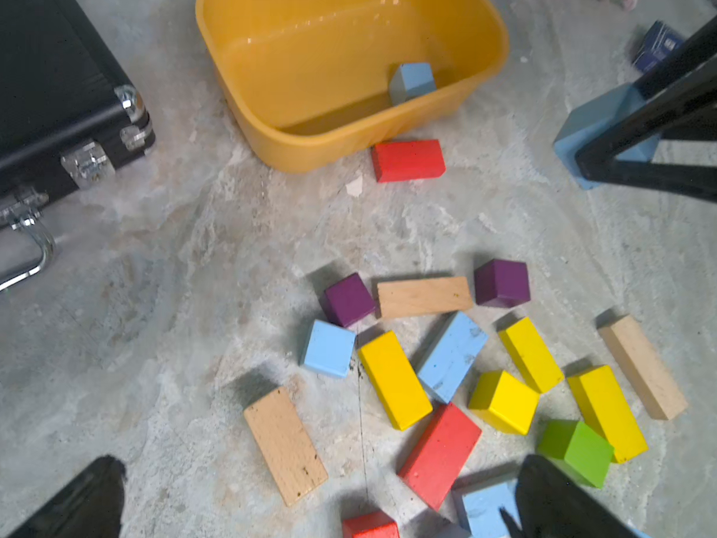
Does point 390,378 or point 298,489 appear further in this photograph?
point 390,378

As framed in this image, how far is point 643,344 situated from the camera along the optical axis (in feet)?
1.158

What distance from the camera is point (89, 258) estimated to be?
0.892 ft

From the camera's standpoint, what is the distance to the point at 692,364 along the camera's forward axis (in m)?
0.376

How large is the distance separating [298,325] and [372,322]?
2.26 inches

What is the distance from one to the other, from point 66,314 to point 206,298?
9.5 cm

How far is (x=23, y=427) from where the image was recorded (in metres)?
0.238

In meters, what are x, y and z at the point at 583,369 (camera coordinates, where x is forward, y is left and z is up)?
(0.350, -0.182, -0.076)

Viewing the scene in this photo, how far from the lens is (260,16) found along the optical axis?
0.338 metres

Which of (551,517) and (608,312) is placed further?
(608,312)

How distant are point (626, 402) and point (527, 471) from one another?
293 millimetres

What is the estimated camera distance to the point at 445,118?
38.5cm

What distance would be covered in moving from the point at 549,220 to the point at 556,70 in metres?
0.174

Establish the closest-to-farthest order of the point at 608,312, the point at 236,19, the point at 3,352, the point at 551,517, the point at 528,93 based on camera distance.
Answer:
the point at 551,517 → the point at 3,352 → the point at 236,19 → the point at 608,312 → the point at 528,93

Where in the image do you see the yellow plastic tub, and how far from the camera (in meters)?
(313,154), 0.288 meters

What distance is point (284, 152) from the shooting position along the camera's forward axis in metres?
0.281

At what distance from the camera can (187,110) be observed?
32.1 centimetres

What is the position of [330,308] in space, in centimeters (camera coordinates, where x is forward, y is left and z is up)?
(28.7, 2.1, -2.6)
